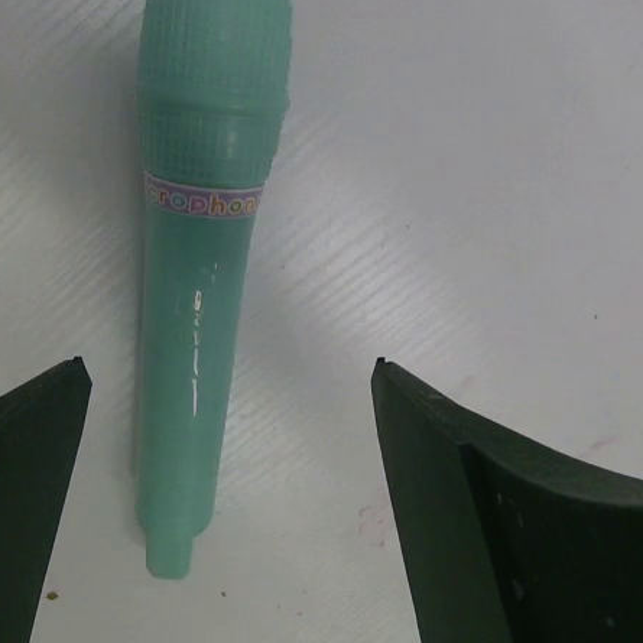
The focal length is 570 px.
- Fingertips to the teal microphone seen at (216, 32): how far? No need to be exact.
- 90 mm
